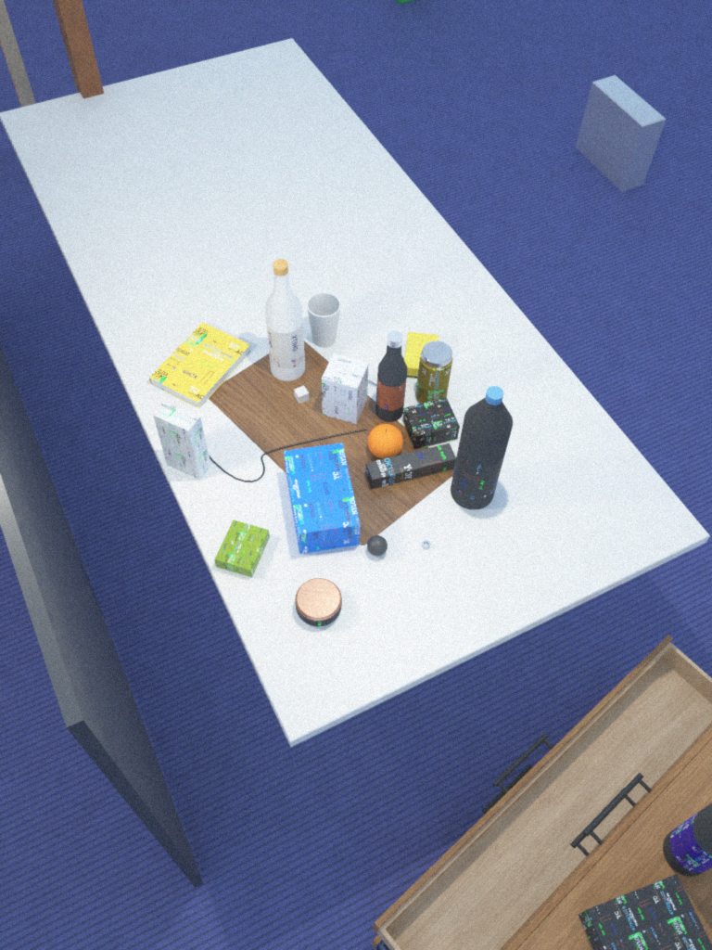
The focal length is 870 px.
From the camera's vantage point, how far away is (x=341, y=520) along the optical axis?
5.314ft

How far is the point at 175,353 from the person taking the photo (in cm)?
191.7

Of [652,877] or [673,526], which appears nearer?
[652,877]

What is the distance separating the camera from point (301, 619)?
158.0 centimetres

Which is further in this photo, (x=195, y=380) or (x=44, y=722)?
(x=44, y=722)

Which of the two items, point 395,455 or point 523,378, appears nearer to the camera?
point 395,455

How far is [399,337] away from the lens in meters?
1.67

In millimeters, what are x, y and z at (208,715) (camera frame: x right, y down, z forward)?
(-359, 584, 2116)

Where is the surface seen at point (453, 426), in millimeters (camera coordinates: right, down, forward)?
(200, -100, 1785)

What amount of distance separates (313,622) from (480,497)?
16.05 inches

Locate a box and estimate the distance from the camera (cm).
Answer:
(183, 440), 165.8 cm

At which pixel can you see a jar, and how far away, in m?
(434, 372), 1.769 m

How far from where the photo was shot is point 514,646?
7.319ft

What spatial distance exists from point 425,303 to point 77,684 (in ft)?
4.17

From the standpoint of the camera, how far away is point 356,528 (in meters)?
1.62

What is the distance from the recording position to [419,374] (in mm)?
1808

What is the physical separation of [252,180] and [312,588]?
1.22 meters

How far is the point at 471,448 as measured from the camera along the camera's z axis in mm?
1574

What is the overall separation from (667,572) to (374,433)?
1.06m
